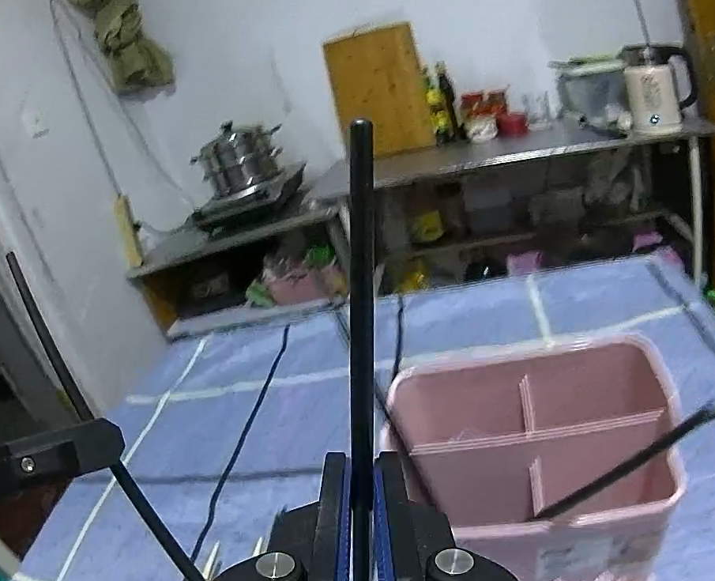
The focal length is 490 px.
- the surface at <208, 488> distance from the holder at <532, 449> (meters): 0.333
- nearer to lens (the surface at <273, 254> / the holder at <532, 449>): holder at <532, 449>
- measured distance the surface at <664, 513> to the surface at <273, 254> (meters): 1.387
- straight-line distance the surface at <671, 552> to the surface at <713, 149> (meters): 1.360
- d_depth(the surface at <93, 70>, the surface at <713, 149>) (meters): 0.295
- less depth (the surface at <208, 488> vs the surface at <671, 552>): surface at <671, 552>
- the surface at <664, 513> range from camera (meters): 0.175
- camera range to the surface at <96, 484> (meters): 0.481
